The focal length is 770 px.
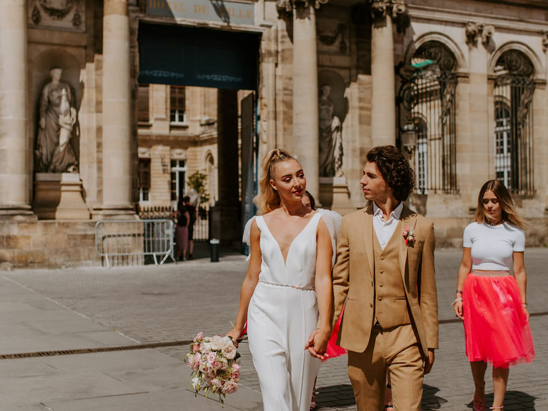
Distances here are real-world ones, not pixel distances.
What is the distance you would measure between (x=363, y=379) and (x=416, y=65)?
22.3 m

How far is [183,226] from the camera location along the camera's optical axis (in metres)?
21.0

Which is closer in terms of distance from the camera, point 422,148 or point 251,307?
point 251,307

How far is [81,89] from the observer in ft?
63.6

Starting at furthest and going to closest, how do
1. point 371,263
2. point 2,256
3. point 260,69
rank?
point 260,69, point 2,256, point 371,263

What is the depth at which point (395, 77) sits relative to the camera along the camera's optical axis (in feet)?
77.6

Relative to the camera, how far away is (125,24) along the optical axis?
18.8 m

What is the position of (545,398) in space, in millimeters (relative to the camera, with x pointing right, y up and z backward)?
(2254, -1604, -6420)

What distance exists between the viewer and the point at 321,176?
885 inches

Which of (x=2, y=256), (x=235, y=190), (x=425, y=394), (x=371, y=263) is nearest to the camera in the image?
(x=371, y=263)

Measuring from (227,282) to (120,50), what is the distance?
693 centimetres

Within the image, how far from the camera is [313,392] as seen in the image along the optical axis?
6.23m

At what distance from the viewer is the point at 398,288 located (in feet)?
14.4

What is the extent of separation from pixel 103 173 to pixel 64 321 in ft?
29.2

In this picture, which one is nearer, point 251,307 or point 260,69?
point 251,307

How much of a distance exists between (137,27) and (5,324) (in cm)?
1157

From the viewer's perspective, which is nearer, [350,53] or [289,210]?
[289,210]

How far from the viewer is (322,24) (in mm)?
22538

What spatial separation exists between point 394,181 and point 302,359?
1137mm

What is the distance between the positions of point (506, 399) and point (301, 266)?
3.05 meters

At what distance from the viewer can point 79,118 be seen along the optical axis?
19.4m

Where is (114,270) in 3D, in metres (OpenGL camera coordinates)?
(-3.60, -1.47, -17.54)

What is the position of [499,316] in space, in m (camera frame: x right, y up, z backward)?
(1.74, -0.86, -5.97)
